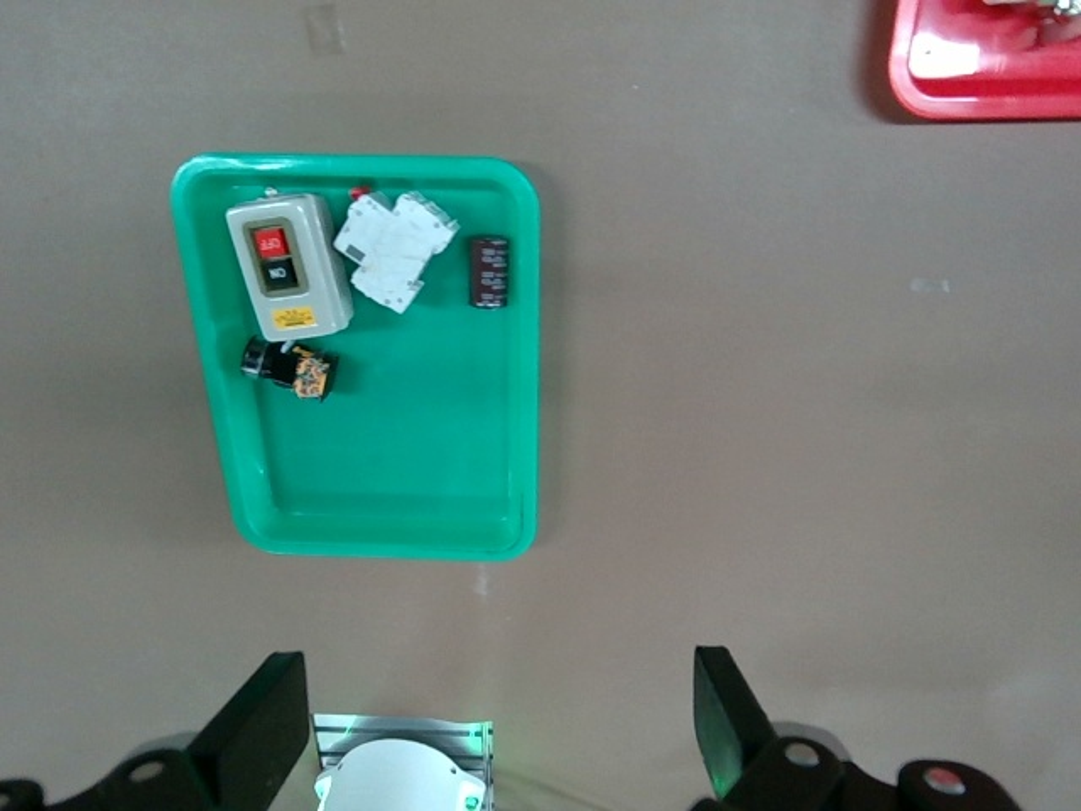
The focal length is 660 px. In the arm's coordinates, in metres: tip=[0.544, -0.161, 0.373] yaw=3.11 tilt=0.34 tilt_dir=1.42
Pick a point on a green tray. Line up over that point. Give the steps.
Green tray: pixel (414, 463)
Going straight down, the gripper lands at: (550, 292)
Offset right in the picture ≈ -0.120 m
Offset up in the picture ≈ -0.149 m
Picture right, in the arm's axes = (cos(yaw), sin(yaw)) = (cos(3.11), sin(3.11)) = (-1.000, 0.032)
Picture up, in the arm's axes = (-sin(yaw), cos(yaw)) = (-0.032, -1.000)
Move = offset right × picture right + offset up × picture up = -0.120 × (-1.000, 0.032) + (-0.149) × (-0.032, -1.000) = (0.125, 0.145) m
New position = tip + move = (0.544, -0.161) + (0.125, 0.145) = (0.669, -0.016) m
Length of the move = √(0.125² + 0.145²) = 0.191 m
Lined up already (within 0.02 m)? 0.191 ≥ 0.02, so no
